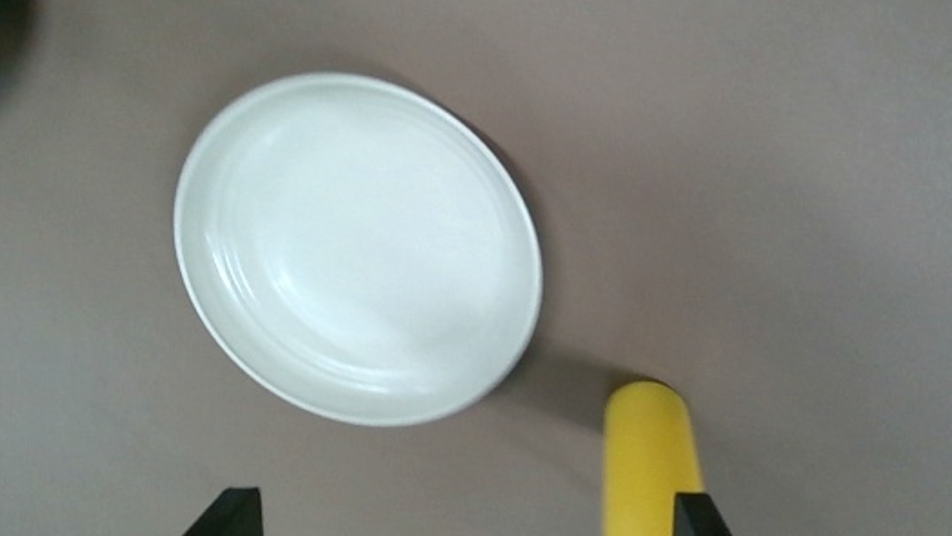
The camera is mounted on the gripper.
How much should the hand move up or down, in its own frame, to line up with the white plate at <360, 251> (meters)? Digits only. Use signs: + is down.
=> -0.035
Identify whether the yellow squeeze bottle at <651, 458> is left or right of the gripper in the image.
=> right
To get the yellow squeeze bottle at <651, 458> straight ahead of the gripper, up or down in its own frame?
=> down
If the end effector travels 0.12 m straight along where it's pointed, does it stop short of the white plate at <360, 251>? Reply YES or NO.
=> YES
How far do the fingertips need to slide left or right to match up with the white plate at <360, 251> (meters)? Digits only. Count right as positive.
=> -0.075
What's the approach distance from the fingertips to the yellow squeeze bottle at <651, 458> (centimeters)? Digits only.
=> 17.9
